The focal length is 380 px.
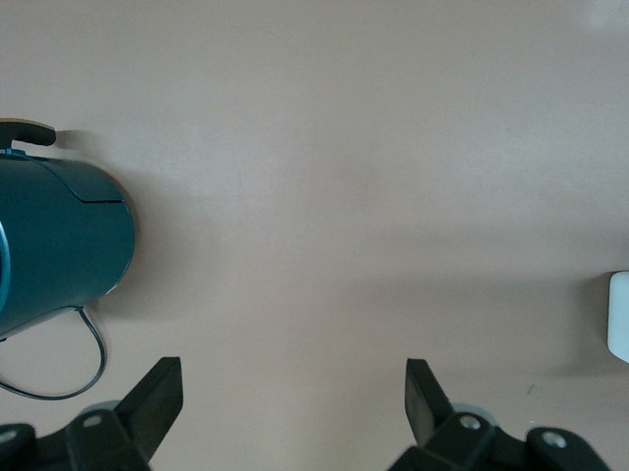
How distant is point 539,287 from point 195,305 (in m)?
0.56

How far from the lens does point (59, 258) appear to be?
0.43 m

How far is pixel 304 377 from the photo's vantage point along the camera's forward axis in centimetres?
63.5

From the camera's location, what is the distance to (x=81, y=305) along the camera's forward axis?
1.806ft

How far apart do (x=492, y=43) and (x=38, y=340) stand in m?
0.87

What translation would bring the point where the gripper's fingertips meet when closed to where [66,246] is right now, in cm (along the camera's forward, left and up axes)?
(27.9, 28.4, 5.4)

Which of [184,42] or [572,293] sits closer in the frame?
[184,42]

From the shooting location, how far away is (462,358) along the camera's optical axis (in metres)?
0.63

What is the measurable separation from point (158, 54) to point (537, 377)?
804mm

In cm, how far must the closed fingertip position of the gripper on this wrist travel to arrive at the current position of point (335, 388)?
51.0

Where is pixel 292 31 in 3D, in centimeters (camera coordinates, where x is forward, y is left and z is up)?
(57.7, 3.8, 31.7)

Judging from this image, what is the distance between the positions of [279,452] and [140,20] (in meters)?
0.74

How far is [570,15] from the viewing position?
1.882ft

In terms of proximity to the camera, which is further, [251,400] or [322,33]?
[251,400]

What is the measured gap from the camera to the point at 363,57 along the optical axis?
0.58 meters

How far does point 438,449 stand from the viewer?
0.304 ft

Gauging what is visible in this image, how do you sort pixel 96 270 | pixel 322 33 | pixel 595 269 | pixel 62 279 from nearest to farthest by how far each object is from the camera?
pixel 62 279
pixel 96 270
pixel 322 33
pixel 595 269

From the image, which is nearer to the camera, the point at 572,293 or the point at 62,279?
the point at 62,279

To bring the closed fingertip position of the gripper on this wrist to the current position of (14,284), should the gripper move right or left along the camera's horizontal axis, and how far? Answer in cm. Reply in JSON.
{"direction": "left", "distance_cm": 29.0}

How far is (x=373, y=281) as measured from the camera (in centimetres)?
61.8

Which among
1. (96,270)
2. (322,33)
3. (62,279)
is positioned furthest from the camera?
(322,33)

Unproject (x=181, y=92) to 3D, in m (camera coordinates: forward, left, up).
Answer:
(0.587, 0.211, 0.228)

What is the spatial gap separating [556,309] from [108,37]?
32.77 inches

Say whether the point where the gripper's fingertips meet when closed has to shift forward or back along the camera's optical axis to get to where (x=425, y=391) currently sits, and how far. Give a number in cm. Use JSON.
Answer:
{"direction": "back", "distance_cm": 3.9}

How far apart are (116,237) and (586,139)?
731mm

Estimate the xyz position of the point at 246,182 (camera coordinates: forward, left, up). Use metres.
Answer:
(0.601, 0.113, 0.091)

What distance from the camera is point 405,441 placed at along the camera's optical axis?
64.7 centimetres
